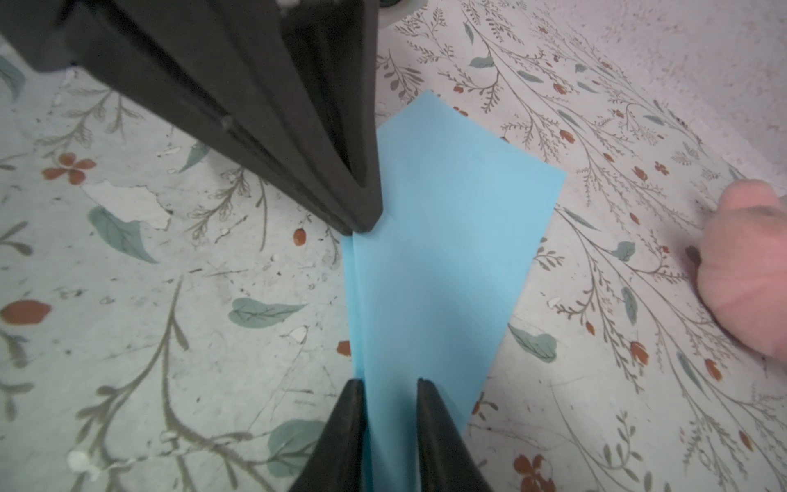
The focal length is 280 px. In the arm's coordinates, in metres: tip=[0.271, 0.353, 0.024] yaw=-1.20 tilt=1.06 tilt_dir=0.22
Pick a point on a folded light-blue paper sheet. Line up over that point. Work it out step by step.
Folded light-blue paper sheet: pixel (447, 255)
Where the gripper would land: (384, 398)
Error right in the image ≈ 0.030 m
Error up in the image ≈ 0.059 m
Image right, in the arm's axes = (cos(yaw), sin(yaw)) = (cos(-1.20), sin(-1.20)) = (0.362, -0.932)
Image up, in the arm's axes = (-sin(yaw), cos(yaw)) = (0.932, 0.362)
Move = error right * image right + error up * image up = 0.030 * (0.362, -0.932) + 0.059 * (0.932, 0.362) = (0.066, -0.007) m
Target = tip + move = (0.271, 0.353) + (0.066, -0.007) = (0.337, 0.346) m
Distance to move = sqrt(0.066^2 + (-0.007)^2) = 0.066 m
Lined up to begin with (within 0.02 m)? 0.066 >= 0.02, so no
